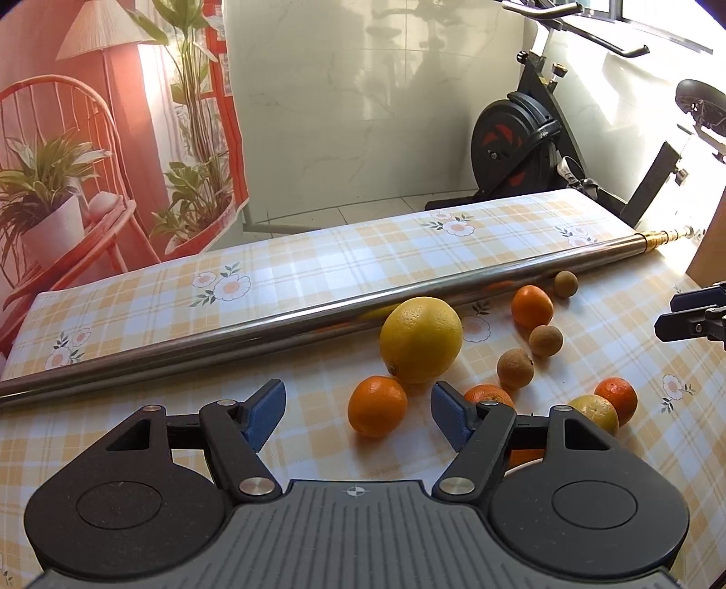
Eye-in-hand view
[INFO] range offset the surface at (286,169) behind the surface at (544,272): 94 centimeters
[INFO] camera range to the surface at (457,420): 10 centimeters
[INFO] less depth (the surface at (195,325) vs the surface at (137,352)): the surface at (137,352)
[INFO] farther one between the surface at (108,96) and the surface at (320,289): the surface at (108,96)
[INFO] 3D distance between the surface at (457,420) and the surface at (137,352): 24 centimeters
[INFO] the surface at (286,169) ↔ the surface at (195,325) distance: 111 centimeters
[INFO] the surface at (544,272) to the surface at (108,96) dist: 79 centimeters
